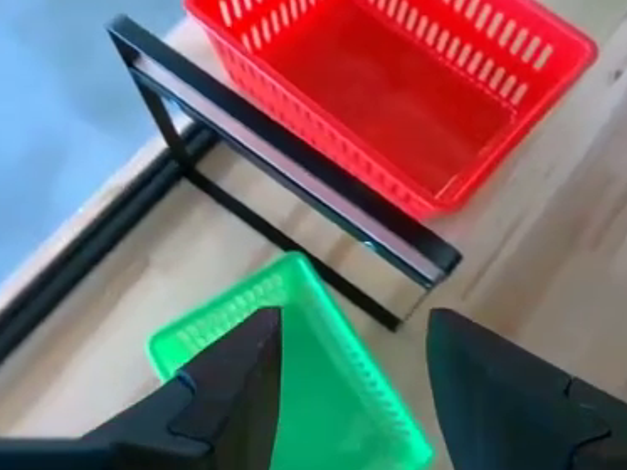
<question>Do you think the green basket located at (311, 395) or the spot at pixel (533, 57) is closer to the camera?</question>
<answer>spot at pixel (533, 57)</answer>
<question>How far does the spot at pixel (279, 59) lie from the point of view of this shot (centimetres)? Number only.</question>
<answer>31.4</answer>
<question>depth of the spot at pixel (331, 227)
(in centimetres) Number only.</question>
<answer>42.0</answer>
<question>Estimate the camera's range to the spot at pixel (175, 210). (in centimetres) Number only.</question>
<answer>42.3</answer>
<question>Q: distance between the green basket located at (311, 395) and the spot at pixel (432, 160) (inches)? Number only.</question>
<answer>7.3</answer>
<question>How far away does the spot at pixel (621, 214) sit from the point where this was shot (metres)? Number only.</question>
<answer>0.429</answer>
